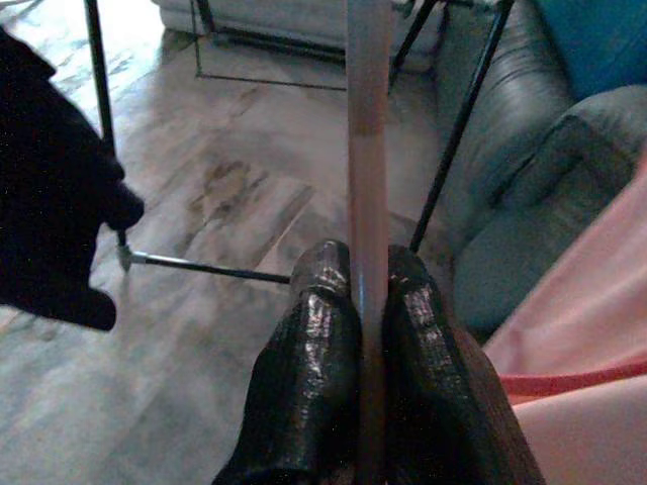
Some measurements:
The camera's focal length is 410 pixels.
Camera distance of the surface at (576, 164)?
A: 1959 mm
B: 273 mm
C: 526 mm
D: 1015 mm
C
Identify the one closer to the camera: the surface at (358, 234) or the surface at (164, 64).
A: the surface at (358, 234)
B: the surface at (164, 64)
A
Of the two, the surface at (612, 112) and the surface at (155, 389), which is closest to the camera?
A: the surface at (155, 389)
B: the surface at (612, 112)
B
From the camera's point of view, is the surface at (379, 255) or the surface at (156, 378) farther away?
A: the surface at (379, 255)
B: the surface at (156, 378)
B
